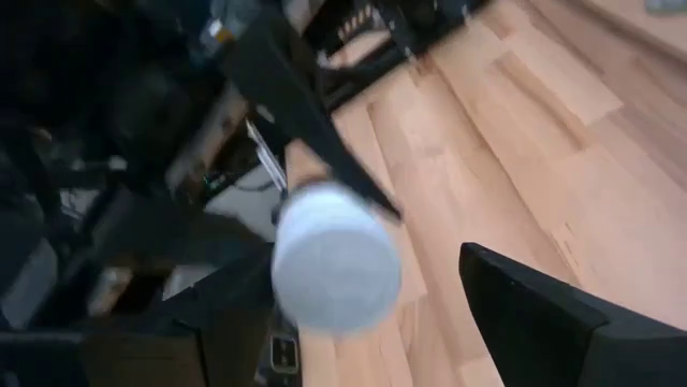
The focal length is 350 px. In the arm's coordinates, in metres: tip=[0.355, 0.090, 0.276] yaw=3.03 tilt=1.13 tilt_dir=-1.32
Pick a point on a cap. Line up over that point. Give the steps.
Cap: at (335, 258)
Going straight down, the gripper lands at: (374, 254)
Error right in the image ≈ 0.003 m
Error up in the image ≈ -0.013 m
Image right, in the arm's axes = (cos(yaw), sin(yaw)) = (cos(3.03), sin(3.03)) = (-0.994, 0.111)
Image up, in the arm's axes = (-sin(yaw), cos(yaw)) = (-0.111, -0.994)
Move = error right × image right + error up × image up = 0.003 × (-0.994, 0.111) + (-0.013) × (-0.111, -0.994) = (-0.002, 0.013) m
Goal = tip + move = (0.355, 0.090) + (-0.002, 0.013) = (0.353, 0.103) m
Distance to move = √((-0.002)² + 0.013²) = 0.013 m
Lined up to begin with (within 0.02 m)? 0.013 < 0.02, so yes
